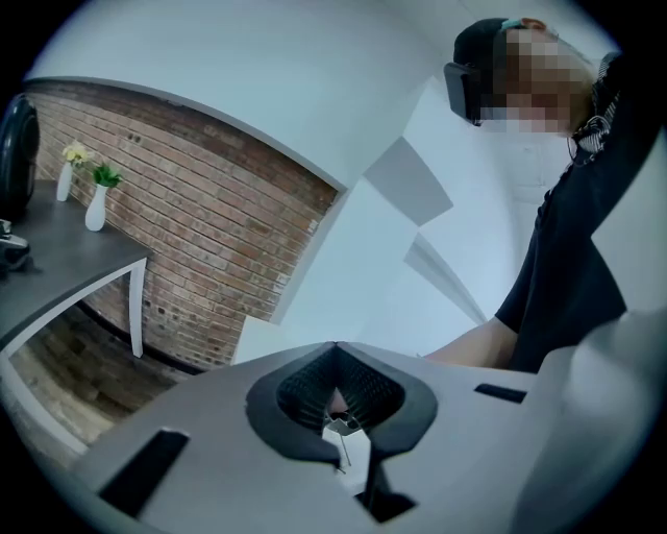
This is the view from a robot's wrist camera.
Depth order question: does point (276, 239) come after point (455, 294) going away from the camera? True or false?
false
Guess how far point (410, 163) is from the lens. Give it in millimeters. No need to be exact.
around 503 mm
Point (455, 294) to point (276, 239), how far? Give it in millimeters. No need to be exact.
around 1838 mm
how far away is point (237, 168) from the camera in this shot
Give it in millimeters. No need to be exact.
around 578 mm
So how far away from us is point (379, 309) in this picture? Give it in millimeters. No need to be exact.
around 1075 mm
